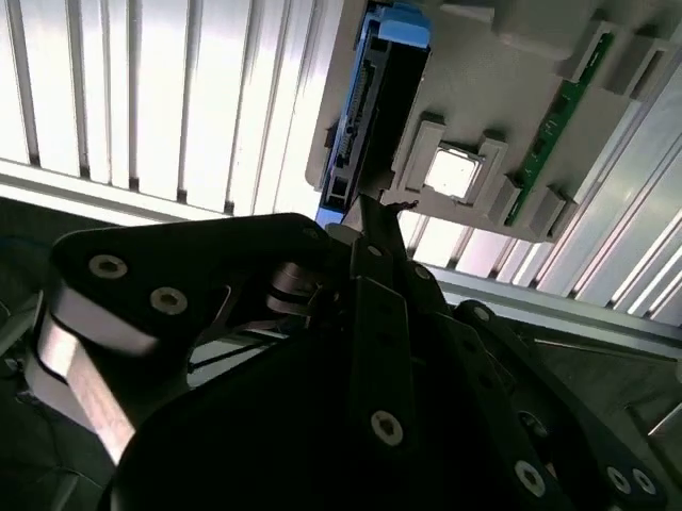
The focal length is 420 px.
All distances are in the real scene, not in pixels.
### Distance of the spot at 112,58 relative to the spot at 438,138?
9.3 inches.

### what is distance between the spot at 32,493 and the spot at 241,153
106.2 inches.

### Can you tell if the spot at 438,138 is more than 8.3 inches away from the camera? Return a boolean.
True

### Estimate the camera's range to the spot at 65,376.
3.1 inches.

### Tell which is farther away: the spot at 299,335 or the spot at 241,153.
The spot at 241,153.

